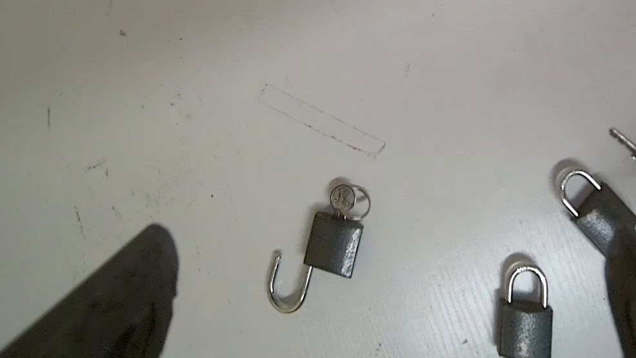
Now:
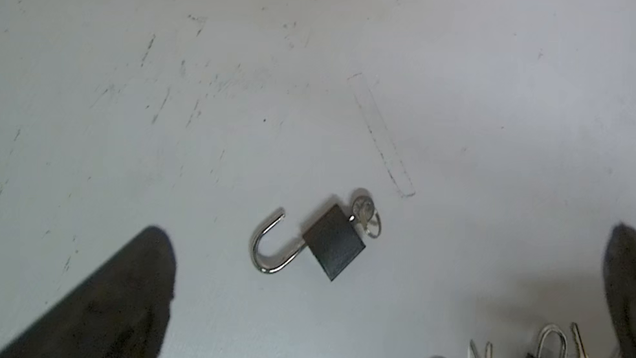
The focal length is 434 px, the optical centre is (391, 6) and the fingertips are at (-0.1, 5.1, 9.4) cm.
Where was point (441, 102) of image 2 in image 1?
[358, 43]
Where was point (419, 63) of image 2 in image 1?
[314, 26]
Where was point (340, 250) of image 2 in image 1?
[343, 247]
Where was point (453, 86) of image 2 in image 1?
[360, 18]
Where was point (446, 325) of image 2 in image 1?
[485, 225]
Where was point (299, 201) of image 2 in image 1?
[286, 233]
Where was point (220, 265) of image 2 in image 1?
[257, 329]
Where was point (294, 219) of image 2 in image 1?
[291, 250]
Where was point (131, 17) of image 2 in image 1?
[45, 207]
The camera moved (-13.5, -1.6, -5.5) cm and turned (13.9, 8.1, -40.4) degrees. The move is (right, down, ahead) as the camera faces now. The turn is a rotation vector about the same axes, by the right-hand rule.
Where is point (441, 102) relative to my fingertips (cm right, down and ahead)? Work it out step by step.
Same point in image 1: (358, 43)
Lens distortion: small
With the camera's turn undone = (358, 43) rotated by (-13.9, -8.1, 40.4) degrees = (243, 92)
Shift in x = 243 - 441 = -198 px
Pixels from centre = 243 - 391 = -148 px
Depth = (focal length × move right - pixels from centre × move ahead) / shift = (434 × (-13.5) - (-148) × (-5.5)) / (-198) = (-5859 - 814) / (-198) = -6673 / (-198) = 33.7 cm
Right of the camera ≈ 3.9 cm
Down from the camera ≈ 7.0 cm
From the fingertips = (right, down, depth) - fingertips = (3.9, 7.0, 33.7) - (-0.1, 5.1, 9.4) = (4.0, 1.9, 24.3) cm
Between the fingers? no
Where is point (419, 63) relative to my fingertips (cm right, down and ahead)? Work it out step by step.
Same point in image 1: (314, 26)
Lens distortion: small
With the camera's turn undone = (314, 26) rotated by (-13.9, -8.1, 40.4) degrees = (220, 47)
Shift in x = 220 - 419 = -199 px
Pixels from centre = 220 - 391 = -171 px
Depth = (focal length × move right - pixels from centre × move ahead) / shift = (434 × (-13.5) - (-171) × (-5.5)) / (-199) = (-5859 - 940.5) / (-199) = -6799.5 / (-199) = 34.2 cm
Right of the camera ≈ 2.2 cm
Down from the camera ≈ 4.2 cm
From the fingertips = (right, down, depth) - fingertips = (2.2, 4.2, 34.2) - (-0.1, 5.1, 9.4) = (2.3, -0.9, 24.8) cm
Between the fingers? no
